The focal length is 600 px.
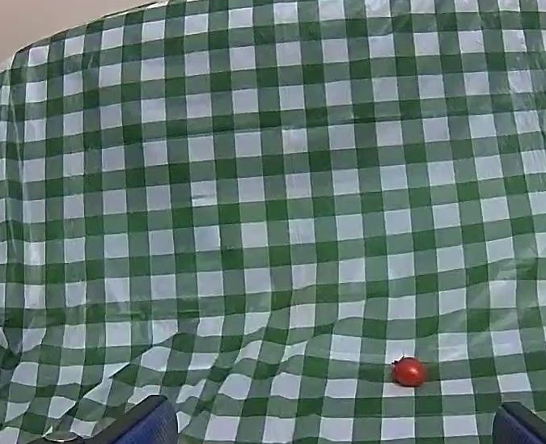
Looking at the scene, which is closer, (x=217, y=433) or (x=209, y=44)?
(x=217, y=433)

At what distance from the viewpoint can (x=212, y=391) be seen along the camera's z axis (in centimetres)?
65.2

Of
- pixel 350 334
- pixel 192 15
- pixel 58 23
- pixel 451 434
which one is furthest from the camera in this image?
pixel 58 23

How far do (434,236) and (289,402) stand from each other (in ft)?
0.895

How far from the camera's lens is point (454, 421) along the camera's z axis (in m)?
0.550

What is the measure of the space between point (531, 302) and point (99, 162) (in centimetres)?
58.0

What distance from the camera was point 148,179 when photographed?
0.793m

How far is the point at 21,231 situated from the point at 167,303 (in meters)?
0.228

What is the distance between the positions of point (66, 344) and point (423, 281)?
457 mm

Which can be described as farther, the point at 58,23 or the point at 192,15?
the point at 58,23

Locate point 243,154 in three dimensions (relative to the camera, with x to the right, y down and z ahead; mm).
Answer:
(-39, -88, 787)

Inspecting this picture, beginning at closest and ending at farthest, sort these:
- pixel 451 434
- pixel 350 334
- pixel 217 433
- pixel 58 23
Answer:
pixel 451 434
pixel 217 433
pixel 350 334
pixel 58 23

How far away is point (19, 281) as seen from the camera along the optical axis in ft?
2.464

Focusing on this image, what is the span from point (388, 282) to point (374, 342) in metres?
0.086

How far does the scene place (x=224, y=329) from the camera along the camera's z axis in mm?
749

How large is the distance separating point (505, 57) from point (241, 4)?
1.189ft

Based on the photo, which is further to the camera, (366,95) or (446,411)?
(366,95)

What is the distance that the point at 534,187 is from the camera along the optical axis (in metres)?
0.696

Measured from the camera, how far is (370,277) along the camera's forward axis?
2.398 feet

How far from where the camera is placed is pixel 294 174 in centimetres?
78.1

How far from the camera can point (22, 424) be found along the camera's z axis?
0.622 metres

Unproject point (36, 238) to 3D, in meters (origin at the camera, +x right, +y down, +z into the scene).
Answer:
(-0.322, 0.018, 0.780)

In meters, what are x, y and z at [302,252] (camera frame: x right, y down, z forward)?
(0.038, 0.039, 0.770)
